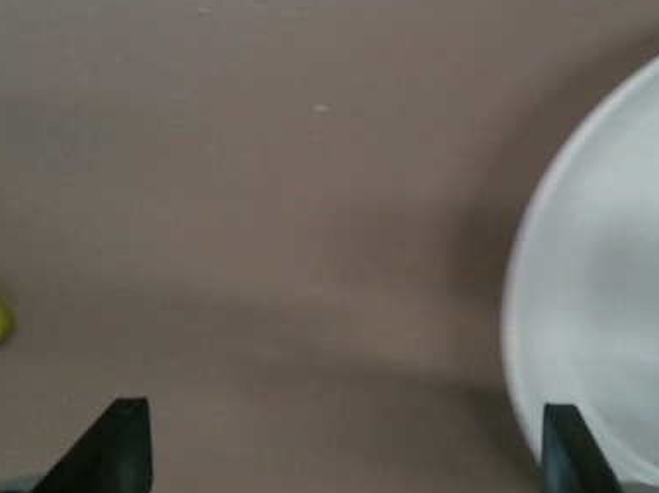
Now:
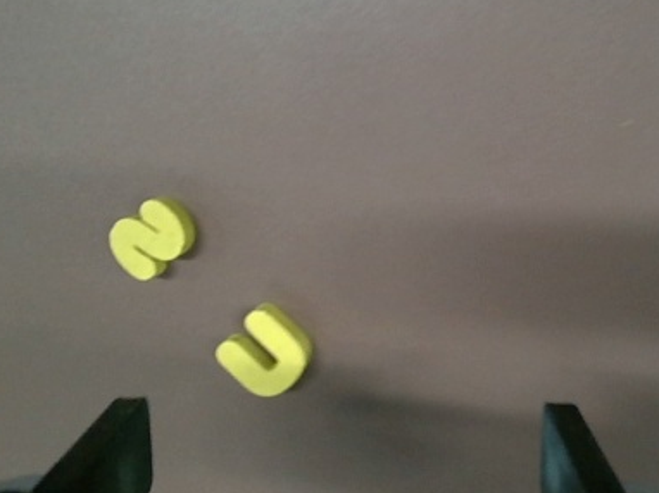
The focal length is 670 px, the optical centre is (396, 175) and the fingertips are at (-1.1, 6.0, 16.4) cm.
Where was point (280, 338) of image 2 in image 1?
out of view
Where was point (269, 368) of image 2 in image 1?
out of view
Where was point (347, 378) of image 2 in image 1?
[35, 345]
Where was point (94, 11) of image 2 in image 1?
out of view
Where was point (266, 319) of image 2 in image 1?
out of view
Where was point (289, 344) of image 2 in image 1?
out of view
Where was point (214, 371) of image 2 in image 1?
out of view
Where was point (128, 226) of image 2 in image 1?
out of view
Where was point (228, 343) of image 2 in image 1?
out of view
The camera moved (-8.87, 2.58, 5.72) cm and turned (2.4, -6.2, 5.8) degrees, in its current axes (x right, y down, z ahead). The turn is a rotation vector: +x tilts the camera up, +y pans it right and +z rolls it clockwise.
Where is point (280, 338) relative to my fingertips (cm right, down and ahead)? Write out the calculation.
Match in image 1: out of view, so can't triangulate
Estimated depth ≈ 20.2 cm
Right of the camera = (x - centre x) * depth / focal length = (280 - 396) * 20.2 / 670 = -3.5 cm
Down from the camera = (y - centre y) * depth / focal length = (338 - 175) * 20.2 / 670 = 4.9 cm
From the fingertips = (right, down, depth) - fingertips = (-3.5, 4.9, 20.2) - (-1.1, 6.0, 16.4) = (-2.4, -1.1, 3.8) cm
If I closed now, would that point be between the fingertips? no
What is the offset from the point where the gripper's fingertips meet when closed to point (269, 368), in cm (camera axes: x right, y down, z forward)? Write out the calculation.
Match in image 1: out of view, so can't triangulate
Estimated depth ≈ 20.5 cm
Right of the camera = (x - centre x) * depth / focal length = (269 - 396) * 20.5 / 670 = -3.9 cm
Down from the camera = (y - centre y) * depth / focal length = (368 - 175) * 20.5 / 670 = 5.9 cm
From the fingertips = (right, down, depth) - fingertips = (-3.9, 5.9, 20.5) - (-1.1, 6.0, 16.4) = (-2.8, -0.1, 4.1) cm
If I closed now, would that point be between the fingertips? no
